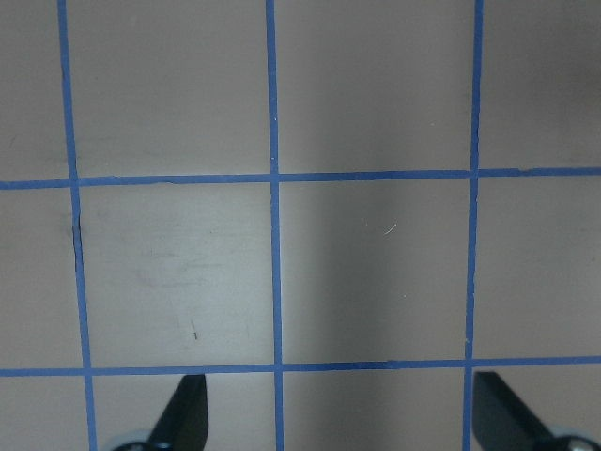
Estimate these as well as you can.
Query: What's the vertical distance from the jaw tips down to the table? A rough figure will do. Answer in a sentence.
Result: The tips are 0.38m up.
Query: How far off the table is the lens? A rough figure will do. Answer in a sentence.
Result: It's 0.53m up.
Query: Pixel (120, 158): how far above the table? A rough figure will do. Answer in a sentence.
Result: Its height is 0.00m.
